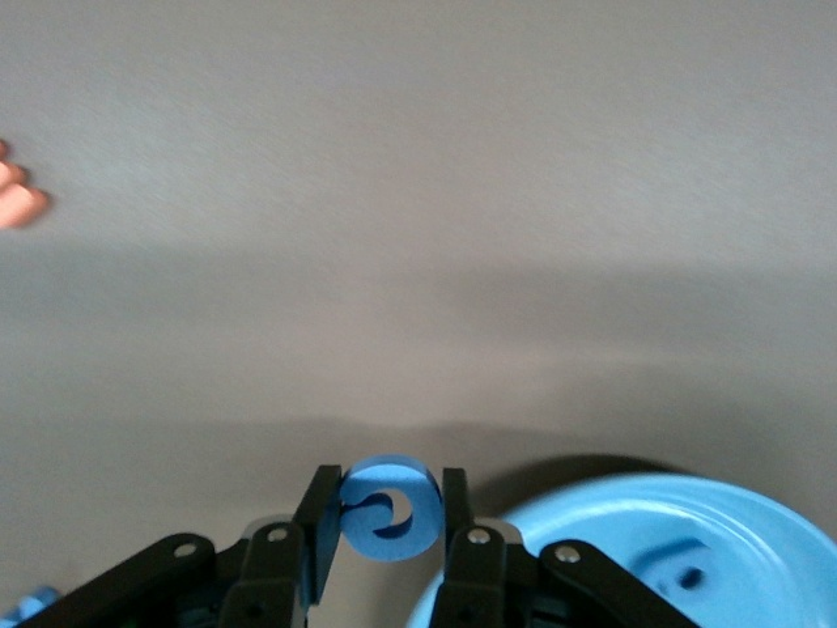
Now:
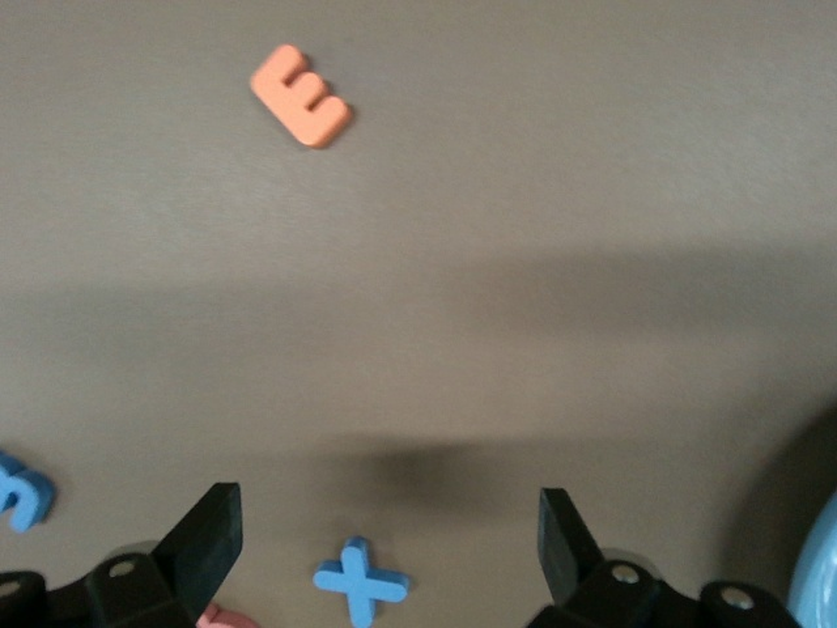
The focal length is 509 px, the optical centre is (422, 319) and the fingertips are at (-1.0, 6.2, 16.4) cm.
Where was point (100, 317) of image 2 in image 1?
out of view
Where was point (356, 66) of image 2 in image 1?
[53, 157]
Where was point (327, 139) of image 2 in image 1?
[18, 222]
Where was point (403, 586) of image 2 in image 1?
out of view
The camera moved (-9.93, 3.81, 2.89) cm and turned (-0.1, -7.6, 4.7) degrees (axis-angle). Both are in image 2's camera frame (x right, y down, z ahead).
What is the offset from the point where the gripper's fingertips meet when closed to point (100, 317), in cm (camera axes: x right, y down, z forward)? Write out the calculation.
Match in image 1: out of view, so can't triangulate
Estimated depth: about 20.5 cm
Right of the camera = (x - centre x) * depth / focal length = (100 - 422) * 20.5 / 509 = -13.0 cm
Down from the camera = (y - centre y) * depth / focal length = (317 - 319) * 20.5 / 509 = -0.1 cm
From the fingertips = (right, down, depth) - fingertips = (-13.0, -0.1, 20.5) - (-1.0, 6.2, 16.4) = (-12.0, -6.3, 4.1) cm
Would closing now pinch that exact spot? no
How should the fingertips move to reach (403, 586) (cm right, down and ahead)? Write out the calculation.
Match in image 1: out of view, so can't triangulate
Estimated depth: about 20.4 cm
Right of the camera = (x - centre x) * depth / focal length = (403 - 422) * 20.4 / 509 = -0.8 cm
Down from the camera = (y - centre y) * depth / focal length = (586 - 319) * 20.4 / 509 = 10.7 cm
From the fingertips = (right, down, depth) - fingertips = (-0.8, 10.7, 20.4) - (-1.0, 6.2, 16.4) = (0.2, 4.5, 4.0) cm
Would closing now pinch that exact spot? no
